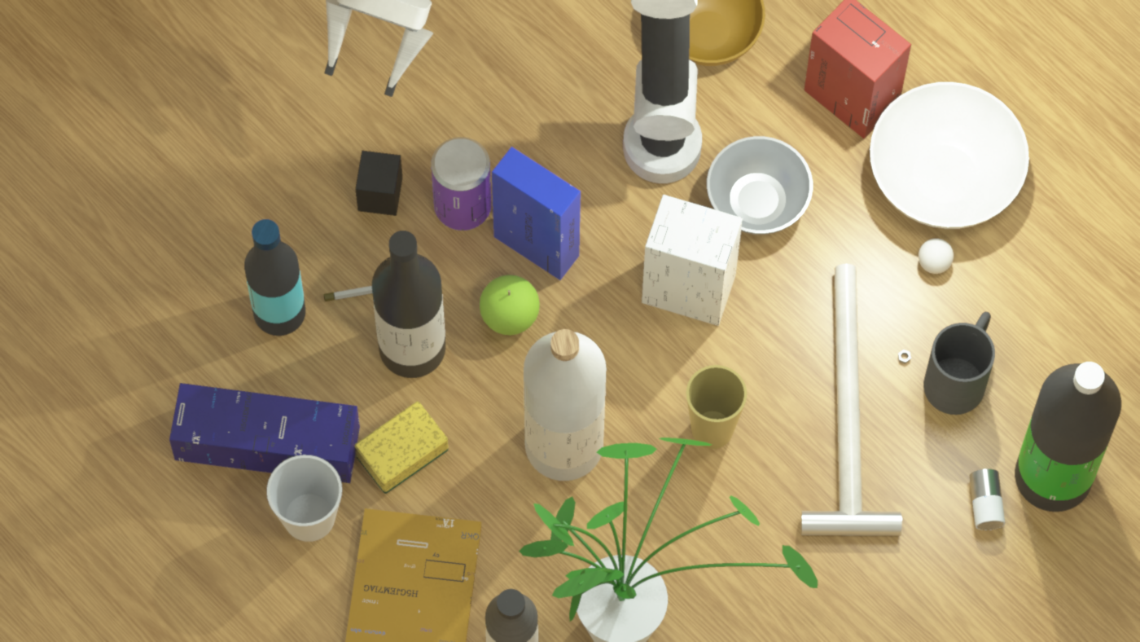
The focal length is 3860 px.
In the real scene, the can at x=461, y=183 and the box at x=536, y=213 are separated by 0.10m, point to point.
Along the camera's viewing axis, the bowl at x=724, y=30 is 4.51m out.
From the viewpoint of this photo, the can at x=461, y=183 is 4.31m away.
The range from the camera to the box at x=536, y=213 is 4.27m.
The image puts the block at x=379, y=182 at a depth of 4.37m.
